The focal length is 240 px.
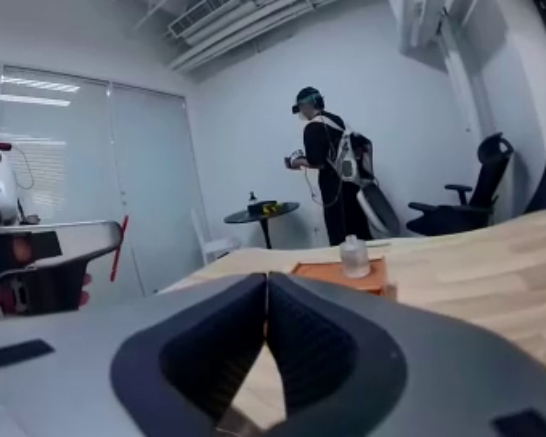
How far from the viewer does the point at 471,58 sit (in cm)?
134.9

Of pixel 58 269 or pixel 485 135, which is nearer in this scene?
pixel 58 269

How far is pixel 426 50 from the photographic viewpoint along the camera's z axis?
5.687 ft

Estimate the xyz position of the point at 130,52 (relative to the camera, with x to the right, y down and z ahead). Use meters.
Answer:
(-1.671, -1.829, 2.090)

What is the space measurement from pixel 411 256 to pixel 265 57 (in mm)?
2691

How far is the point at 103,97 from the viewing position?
1933mm

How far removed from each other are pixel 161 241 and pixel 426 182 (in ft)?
9.11

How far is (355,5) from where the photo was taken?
1.85 metres

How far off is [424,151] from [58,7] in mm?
3935

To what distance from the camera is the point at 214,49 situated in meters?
2.33

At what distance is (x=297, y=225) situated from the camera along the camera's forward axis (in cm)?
278.3

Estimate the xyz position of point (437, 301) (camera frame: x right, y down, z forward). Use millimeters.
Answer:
(364, 202, 499)

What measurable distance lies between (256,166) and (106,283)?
78.22 inches

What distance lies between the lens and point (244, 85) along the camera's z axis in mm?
2624

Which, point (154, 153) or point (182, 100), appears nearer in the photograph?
point (154, 153)

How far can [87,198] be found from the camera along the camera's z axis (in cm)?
190.5

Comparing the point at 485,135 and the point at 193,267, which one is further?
the point at 193,267

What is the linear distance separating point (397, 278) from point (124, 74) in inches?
117.44

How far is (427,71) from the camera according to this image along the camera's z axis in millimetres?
1794

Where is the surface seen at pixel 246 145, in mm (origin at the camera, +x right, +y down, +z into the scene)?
(-317, -860, 2776)

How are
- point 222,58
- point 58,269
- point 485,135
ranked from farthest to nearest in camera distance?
point 222,58
point 485,135
point 58,269

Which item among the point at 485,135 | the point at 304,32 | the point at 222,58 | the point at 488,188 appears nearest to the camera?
the point at 488,188

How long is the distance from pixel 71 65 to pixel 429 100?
349.9cm
